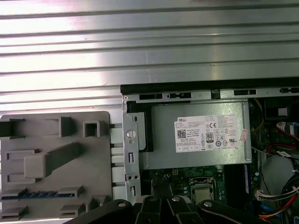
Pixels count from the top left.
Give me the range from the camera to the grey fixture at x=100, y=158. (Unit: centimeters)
37.1 centimeters.
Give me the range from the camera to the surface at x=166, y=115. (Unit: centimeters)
22.4 centimeters.
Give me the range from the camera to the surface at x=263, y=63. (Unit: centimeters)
39.0 centimeters.
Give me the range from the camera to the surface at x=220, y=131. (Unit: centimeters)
22.5 centimeters.
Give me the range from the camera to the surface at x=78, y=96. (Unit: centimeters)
37.9 centimeters.
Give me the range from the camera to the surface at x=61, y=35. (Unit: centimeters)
38.3 centimeters.
